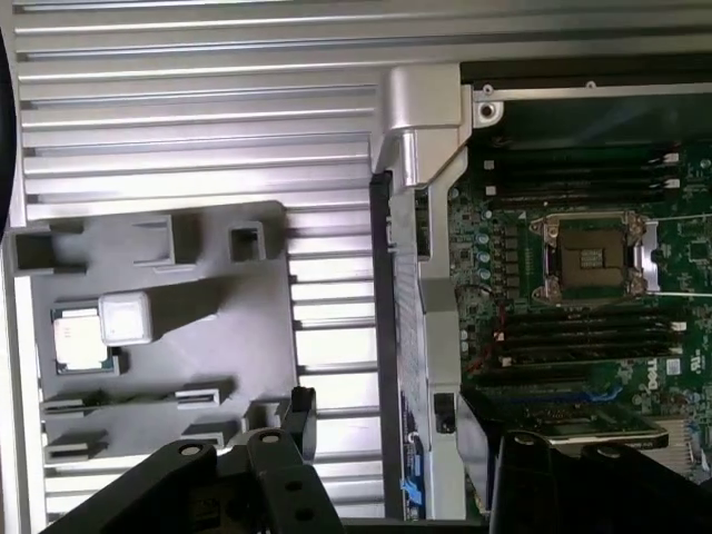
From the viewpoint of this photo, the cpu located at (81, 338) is 36 centimetres away.
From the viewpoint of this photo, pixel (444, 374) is 21 centimetres away.
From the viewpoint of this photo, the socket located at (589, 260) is 36 centimetres away.
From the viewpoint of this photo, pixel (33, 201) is 37 centimetres away.
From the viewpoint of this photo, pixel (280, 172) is 37 centimetres away.
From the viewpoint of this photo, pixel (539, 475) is 9 centimetres away.
